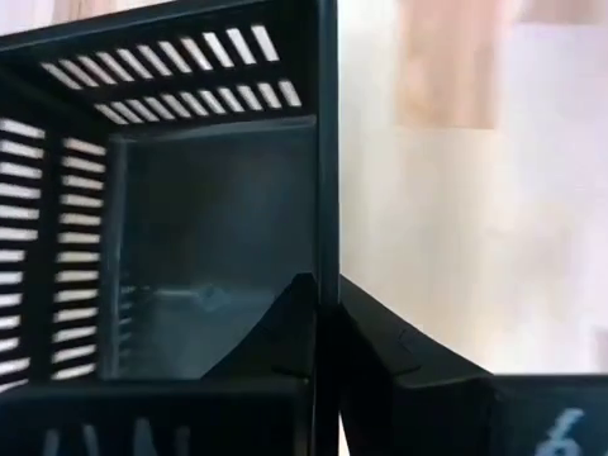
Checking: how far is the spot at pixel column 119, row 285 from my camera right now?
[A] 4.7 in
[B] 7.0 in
[B]
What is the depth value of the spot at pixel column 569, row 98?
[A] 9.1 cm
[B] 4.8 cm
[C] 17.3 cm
[C]
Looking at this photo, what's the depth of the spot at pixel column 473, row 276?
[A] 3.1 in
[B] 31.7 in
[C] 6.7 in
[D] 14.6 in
[C]
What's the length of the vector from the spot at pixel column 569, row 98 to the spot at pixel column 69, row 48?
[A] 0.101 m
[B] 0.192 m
[B]
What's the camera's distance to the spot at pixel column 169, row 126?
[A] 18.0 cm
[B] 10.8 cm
[A]
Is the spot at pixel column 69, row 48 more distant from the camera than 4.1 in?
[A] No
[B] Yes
[B]
